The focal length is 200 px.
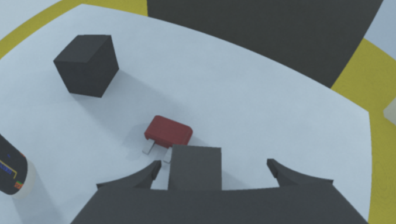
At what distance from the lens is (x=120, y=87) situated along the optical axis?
235 millimetres

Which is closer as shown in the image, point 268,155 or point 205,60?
point 268,155

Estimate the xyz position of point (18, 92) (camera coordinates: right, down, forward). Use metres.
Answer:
(-0.292, -0.035, 0.224)

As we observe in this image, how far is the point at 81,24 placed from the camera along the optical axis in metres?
0.35

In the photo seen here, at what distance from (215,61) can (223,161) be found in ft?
0.50

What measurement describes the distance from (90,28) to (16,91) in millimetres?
189

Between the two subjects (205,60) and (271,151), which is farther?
(205,60)

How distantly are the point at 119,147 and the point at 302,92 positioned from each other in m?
0.24

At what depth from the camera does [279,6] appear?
45.6cm

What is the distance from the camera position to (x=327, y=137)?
0.20 meters

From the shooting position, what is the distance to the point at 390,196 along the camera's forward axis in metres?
0.97

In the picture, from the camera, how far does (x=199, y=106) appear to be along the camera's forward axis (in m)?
0.22

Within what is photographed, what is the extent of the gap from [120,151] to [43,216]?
10.9 centimetres

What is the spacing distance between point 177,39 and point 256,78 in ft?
0.48

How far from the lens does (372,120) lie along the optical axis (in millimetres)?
1476

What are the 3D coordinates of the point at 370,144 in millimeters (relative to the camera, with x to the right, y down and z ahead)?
(245, 45, 200)

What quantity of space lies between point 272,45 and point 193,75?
1.349 feet

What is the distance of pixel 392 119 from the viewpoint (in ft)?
4.81

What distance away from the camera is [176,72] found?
0.842 ft

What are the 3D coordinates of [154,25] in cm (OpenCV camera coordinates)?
(-8.2, -16.1, 33.7)
